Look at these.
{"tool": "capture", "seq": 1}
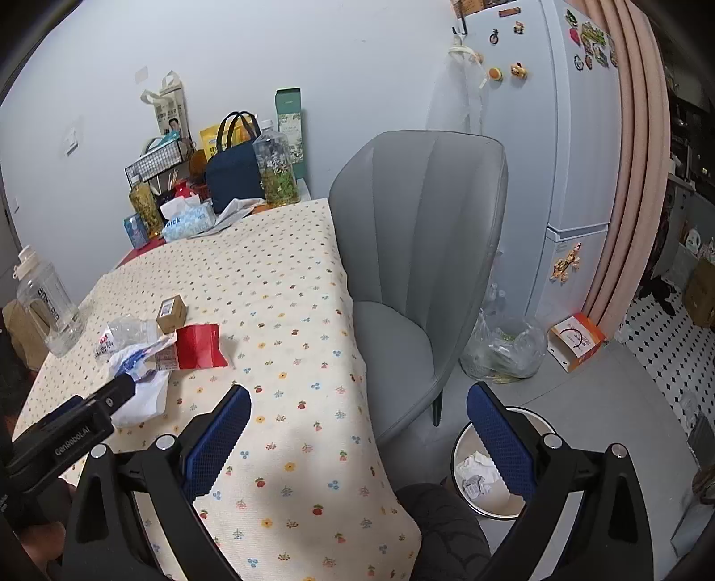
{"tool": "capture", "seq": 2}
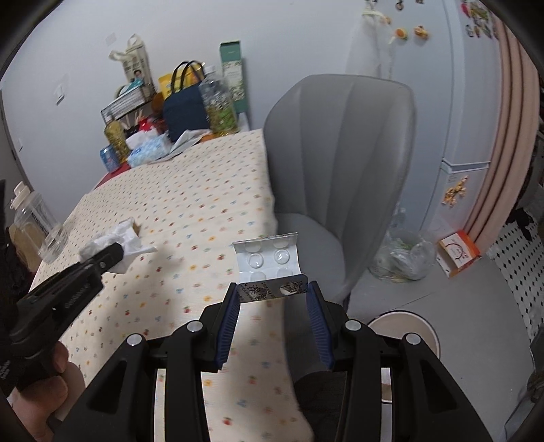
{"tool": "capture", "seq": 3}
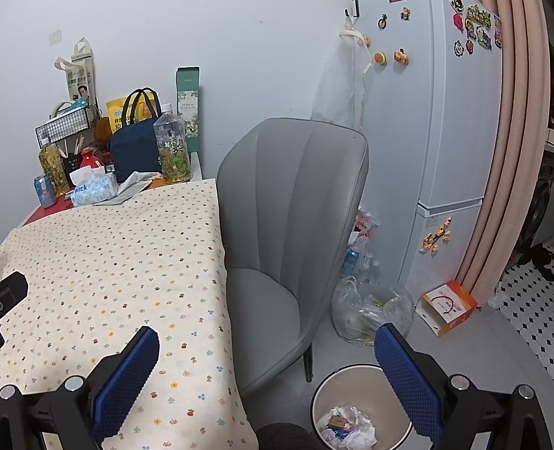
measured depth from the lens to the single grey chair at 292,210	721 millimetres
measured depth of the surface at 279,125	751 millimetres
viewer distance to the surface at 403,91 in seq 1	830 millimetres
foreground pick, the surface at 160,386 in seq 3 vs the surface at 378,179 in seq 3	the surface at 160,386 in seq 3
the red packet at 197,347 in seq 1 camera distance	245 millimetres
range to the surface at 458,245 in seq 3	1089 millimetres
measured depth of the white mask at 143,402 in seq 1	182 millimetres
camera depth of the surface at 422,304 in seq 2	777 millimetres
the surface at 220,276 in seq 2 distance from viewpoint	218 millimetres
